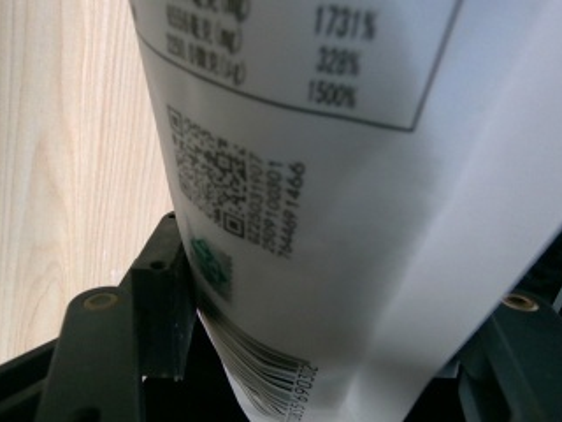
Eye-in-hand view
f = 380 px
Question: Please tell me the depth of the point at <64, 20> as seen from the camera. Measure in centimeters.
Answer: About 17.4 centimeters

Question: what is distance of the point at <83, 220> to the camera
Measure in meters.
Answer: About 0.231 meters

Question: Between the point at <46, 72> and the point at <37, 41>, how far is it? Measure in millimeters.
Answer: About 15 millimeters

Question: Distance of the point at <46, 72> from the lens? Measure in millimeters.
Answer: About 172 millimeters

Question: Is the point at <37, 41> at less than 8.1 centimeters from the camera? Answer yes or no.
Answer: No

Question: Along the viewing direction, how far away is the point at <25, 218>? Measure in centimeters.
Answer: About 18.2 centimeters

